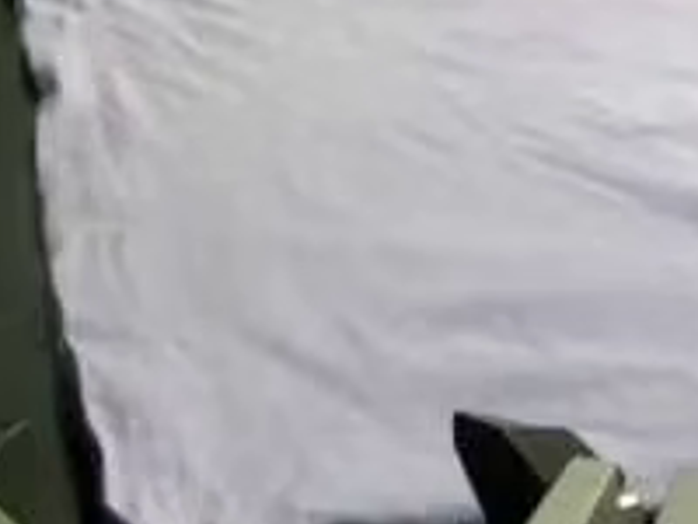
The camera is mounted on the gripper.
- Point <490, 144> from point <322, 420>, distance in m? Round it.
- Roughly 0.17 m.
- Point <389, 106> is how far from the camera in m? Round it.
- Roughly 0.43 m.
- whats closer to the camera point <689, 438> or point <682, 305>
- Point <689, 438>.
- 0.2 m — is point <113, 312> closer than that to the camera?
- Nope.
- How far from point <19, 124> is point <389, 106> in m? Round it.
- Roughly 0.14 m.
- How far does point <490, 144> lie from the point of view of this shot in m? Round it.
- Roughly 0.42 m.
